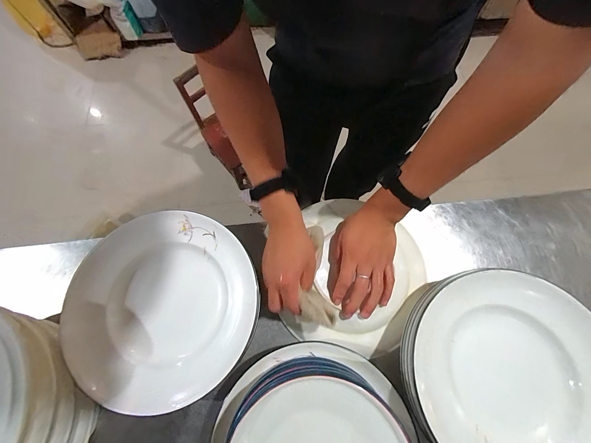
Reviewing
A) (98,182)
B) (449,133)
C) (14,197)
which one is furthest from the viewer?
(98,182)

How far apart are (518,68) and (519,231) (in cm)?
38.6

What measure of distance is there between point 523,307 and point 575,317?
2.51 inches

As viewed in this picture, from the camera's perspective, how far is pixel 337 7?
40.9 centimetres

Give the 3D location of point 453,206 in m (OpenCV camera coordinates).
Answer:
(0.328, -0.031, 0.535)

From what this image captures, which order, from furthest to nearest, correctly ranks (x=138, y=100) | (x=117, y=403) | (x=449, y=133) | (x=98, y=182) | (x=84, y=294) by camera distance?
(x=138, y=100), (x=98, y=182), (x=84, y=294), (x=117, y=403), (x=449, y=133)

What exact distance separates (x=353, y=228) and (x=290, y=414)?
27.8 cm

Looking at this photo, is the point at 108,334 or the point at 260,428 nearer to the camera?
the point at 260,428

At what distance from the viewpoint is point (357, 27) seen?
0.43 meters

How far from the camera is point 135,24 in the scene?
161.7cm

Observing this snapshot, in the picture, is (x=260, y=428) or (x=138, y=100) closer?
(x=260, y=428)

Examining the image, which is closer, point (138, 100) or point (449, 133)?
point (449, 133)

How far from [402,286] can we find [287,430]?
0.924ft

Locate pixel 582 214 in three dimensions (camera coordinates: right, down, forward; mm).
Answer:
(591, -14, 532)

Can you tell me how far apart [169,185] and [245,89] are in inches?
52.45

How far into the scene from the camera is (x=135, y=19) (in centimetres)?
160.8

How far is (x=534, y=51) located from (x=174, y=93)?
1.88 meters

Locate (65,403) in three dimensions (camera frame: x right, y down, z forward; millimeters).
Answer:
(-328, 259, 368)

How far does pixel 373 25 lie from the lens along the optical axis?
1.421 ft

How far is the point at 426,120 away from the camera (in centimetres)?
61.6

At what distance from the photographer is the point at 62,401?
36.5cm

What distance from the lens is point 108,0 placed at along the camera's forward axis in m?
1.51

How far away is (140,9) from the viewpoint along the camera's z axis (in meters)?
1.59
